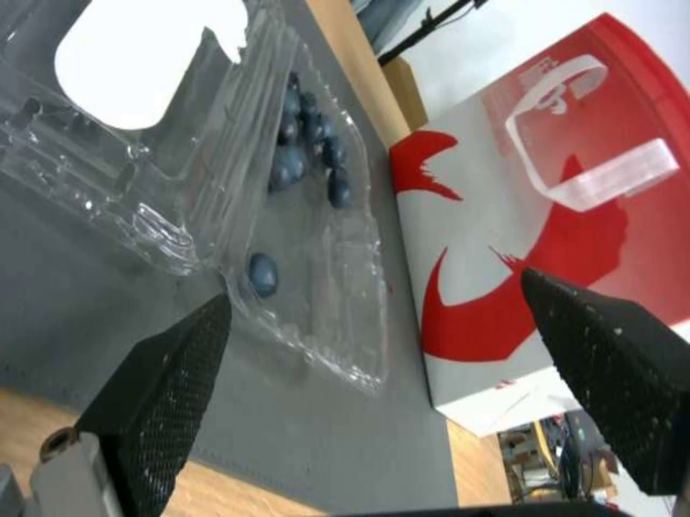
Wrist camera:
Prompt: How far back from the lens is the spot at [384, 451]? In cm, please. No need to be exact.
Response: 26 cm.

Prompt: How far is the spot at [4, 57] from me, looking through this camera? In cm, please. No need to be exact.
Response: 12 cm.

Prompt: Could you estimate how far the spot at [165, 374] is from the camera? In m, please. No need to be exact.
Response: 0.08 m.

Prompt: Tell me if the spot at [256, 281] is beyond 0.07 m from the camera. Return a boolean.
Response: True

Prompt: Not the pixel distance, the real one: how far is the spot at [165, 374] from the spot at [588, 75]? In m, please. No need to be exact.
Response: 0.44 m.

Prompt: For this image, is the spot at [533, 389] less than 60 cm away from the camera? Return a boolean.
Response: True

